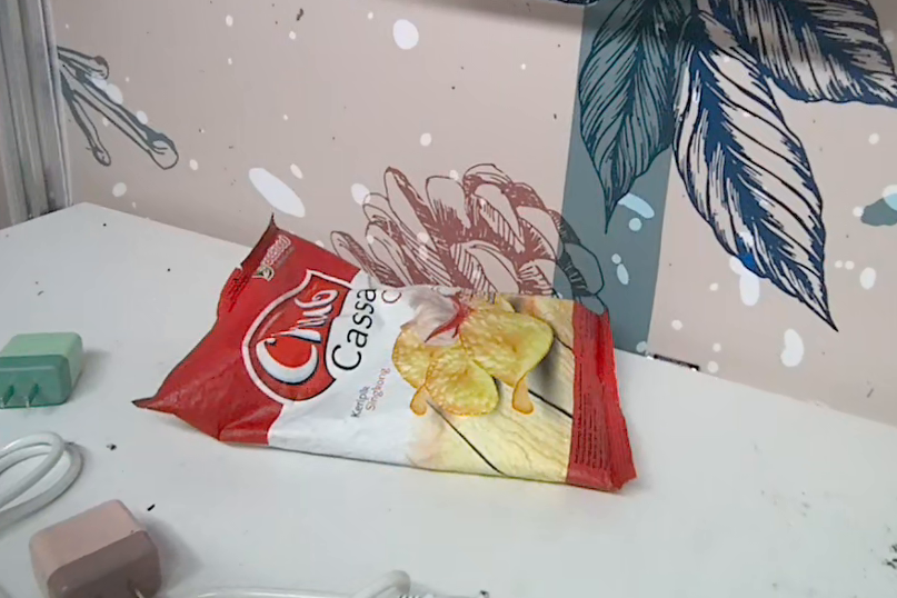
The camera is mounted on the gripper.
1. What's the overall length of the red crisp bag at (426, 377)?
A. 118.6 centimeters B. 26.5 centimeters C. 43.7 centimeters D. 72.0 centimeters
B.
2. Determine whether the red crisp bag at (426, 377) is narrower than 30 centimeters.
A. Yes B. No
A.
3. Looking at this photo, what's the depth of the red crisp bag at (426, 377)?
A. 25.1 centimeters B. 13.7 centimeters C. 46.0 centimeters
C.
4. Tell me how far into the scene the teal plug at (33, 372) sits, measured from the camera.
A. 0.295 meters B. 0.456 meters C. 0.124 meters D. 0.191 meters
B.
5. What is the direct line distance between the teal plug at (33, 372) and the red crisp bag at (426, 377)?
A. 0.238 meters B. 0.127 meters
A.
